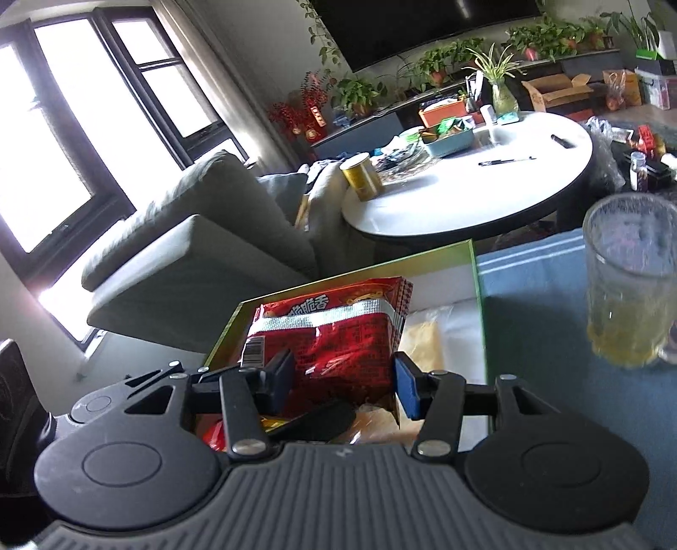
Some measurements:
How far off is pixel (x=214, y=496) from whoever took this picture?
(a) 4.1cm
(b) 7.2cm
(a) 4.1cm
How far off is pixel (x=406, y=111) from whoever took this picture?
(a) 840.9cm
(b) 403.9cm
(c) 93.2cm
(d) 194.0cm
(d) 194.0cm
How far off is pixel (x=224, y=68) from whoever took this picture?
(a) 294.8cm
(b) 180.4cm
(b) 180.4cm
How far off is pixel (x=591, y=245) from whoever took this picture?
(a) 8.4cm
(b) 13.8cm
(b) 13.8cm
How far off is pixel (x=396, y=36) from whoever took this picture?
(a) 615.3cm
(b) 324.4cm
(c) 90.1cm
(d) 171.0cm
(d) 171.0cm
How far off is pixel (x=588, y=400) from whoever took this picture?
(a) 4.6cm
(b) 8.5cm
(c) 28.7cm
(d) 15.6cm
(d) 15.6cm
